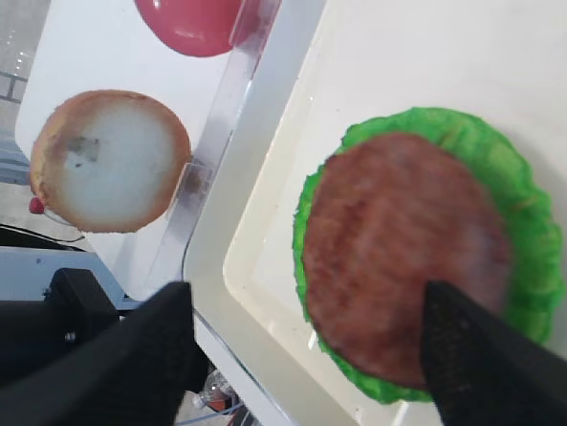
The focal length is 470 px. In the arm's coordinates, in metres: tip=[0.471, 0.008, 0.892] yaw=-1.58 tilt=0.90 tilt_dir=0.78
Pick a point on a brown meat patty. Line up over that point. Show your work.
Brown meat patty: at (402, 249)
Going straight down, the gripper lands at: (387, 311)
Error right in the picture ≈ 0.006 m
Error up in the picture ≈ 0.020 m
Picture right, in the arm's axes = (cos(yaw), sin(yaw)) = (cos(-1.58), sin(-1.58)) = (-0.009, -1.000)
Picture up, in the arm's axes = (-sin(yaw), cos(yaw)) = (1.000, -0.009)
Move = error right × picture right + error up × picture up = 0.006 × (-0.009, -1.000) + 0.020 × (1.000, -0.009) = (0.020, -0.006) m
Target = tip + move = (0.471, 0.008) + (0.020, -0.006) = (0.491, 0.002) m
Distance to move = √(0.020² + (-0.006)²) = 0.021 m
Lined up before the move (within 0.02 m)? 0.021 ≥ 0.02, so no
